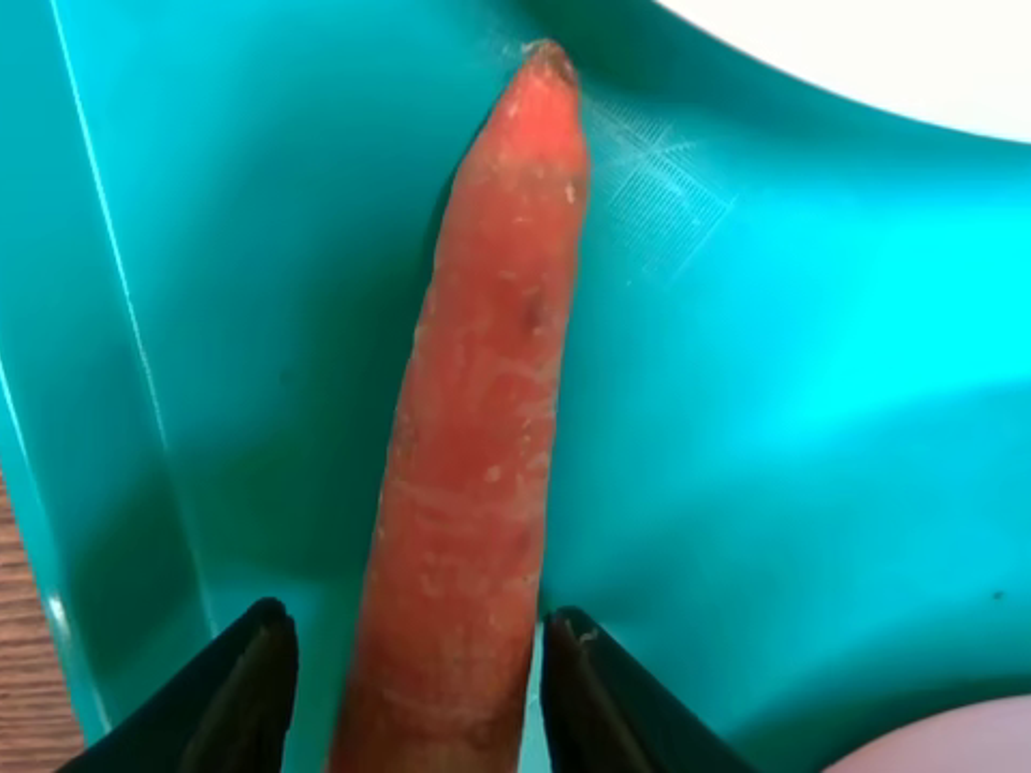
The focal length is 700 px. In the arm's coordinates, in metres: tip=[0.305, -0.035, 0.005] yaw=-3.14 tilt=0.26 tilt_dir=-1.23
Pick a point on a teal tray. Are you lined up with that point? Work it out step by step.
Teal tray: at (828, 512)
Spot straight below the gripper: (413, 635)
Error right in the image ≈ 0.057 m
Error up in the image ≈ 0.016 m
Image right, in the arm's axes = (cos(yaw), sin(yaw)) = (cos(-3.14), sin(-3.14)) = (-1.000, -0.002)
Image up, in the arm's axes = (-sin(yaw), cos(yaw)) = (0.002, -1.000)
Move = error right × image right + error up × image up = 0.057 × (-1.000, -0.002) + 0.016 × (0.002, -1.000) = (-0.057, -0.016) m
New position = tip + move = (0.305, -0.035) + (-0.057, -0.016) = (0.248, -0.051) m
Distance to move = √((-0.057)² + (-0.016)²) = 0.059 m
Lined up (within 0.02 m)? 0.059 ≥ 0.02, so no
